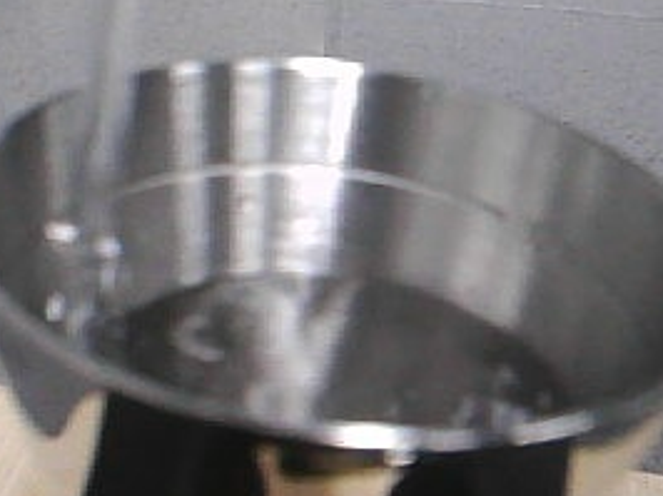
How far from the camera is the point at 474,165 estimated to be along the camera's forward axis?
125 mm

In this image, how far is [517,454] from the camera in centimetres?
7.1

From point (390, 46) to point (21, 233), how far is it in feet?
1.82

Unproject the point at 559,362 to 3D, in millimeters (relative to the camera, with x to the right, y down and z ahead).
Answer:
(22, 11, 121)

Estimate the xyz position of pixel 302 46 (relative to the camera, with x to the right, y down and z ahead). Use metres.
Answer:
(-0.015, -0.106, 0.638)

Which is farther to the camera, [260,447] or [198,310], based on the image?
[198,310]

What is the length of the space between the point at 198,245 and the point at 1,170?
30 millimetres

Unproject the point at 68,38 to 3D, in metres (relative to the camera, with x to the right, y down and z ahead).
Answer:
(-0.135, -0.108, 0.624)

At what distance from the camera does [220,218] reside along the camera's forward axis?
0.13m

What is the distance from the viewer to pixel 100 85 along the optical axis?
0.12 meters

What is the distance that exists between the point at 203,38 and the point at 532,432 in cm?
58.4

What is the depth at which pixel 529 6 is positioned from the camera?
0.73 meters

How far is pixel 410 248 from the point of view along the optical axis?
132 mm

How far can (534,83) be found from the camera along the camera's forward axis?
61.7 centimetres

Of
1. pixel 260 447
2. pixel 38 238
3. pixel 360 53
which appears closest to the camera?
pixel 260 447

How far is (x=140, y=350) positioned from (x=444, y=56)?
53.0 centimetres

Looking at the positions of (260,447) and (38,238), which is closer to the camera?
(260,447)

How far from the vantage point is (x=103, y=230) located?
0.390 feet

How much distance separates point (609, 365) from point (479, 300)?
19 millimetres

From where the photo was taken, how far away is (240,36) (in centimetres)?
64.6

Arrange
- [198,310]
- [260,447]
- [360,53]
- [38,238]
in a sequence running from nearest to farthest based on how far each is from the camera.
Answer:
[260,447] < [38,238] < [198,310] < [360,53]
